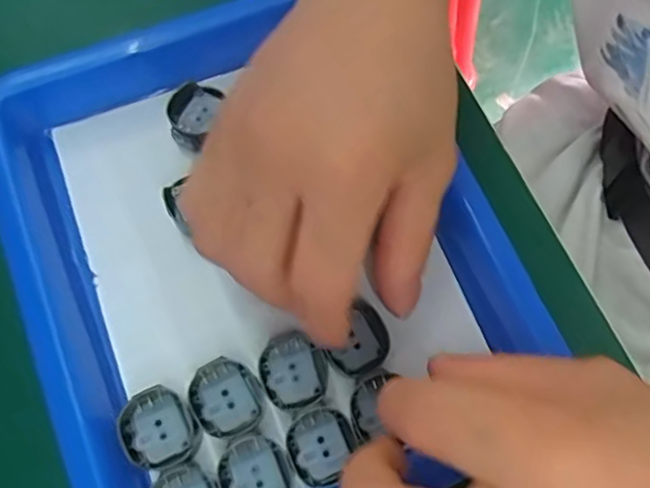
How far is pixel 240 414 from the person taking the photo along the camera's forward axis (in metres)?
0.24

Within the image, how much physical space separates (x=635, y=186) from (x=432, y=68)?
0.19 m

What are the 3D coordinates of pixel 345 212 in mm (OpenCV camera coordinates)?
(7, -9, 194)

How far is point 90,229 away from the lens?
27.1 centimetres

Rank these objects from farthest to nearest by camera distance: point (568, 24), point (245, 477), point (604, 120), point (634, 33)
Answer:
point (568, 24)
point (604, 120)
point (634, 33)
point (245, 477)

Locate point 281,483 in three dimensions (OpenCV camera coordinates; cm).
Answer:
(-1.5, 8.6, 23.1)

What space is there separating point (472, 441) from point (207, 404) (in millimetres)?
114

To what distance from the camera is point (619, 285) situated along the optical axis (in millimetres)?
341

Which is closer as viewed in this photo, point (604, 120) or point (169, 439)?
point (169, 439)

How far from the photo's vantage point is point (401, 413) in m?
0.18

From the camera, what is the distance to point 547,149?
39.3 cm

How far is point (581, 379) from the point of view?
0.18 m

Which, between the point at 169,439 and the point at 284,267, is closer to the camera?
the point at 284,267

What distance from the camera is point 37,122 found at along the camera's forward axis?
0.929 feet

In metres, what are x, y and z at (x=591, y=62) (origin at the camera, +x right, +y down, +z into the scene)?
(0.144, -0.098, 0.334)

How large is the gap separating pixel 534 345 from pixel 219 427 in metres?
0.12

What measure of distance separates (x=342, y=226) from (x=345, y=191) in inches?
0.41

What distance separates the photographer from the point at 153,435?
0.776 ft

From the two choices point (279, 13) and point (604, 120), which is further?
point (604, 120)

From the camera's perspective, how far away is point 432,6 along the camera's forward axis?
0.22 meters

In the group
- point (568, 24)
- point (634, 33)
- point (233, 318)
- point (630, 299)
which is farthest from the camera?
point (568, 24)

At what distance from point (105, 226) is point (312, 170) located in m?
0.12

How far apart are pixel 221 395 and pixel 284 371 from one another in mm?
25
